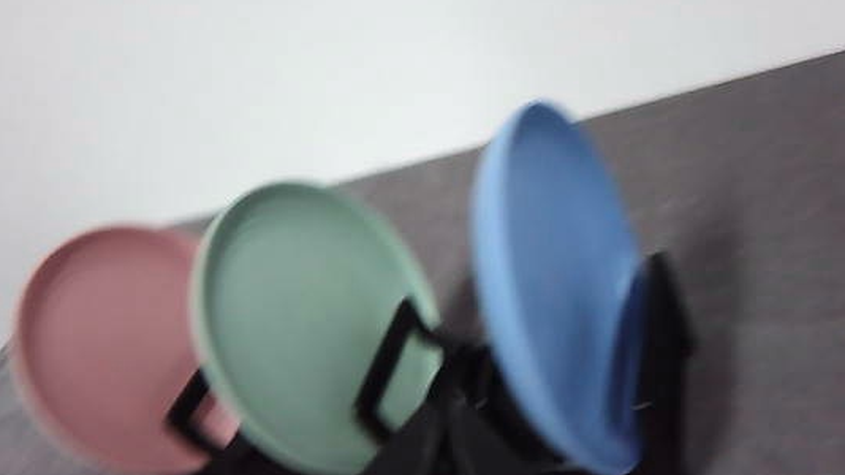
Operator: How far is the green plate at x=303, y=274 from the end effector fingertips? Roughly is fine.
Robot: 37 cm
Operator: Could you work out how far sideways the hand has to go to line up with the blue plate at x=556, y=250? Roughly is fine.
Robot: Right 7 cm
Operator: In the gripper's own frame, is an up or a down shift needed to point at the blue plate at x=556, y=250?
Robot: Down
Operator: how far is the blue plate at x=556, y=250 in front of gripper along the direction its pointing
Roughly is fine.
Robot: 28 cm
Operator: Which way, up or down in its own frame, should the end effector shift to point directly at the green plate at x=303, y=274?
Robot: Down
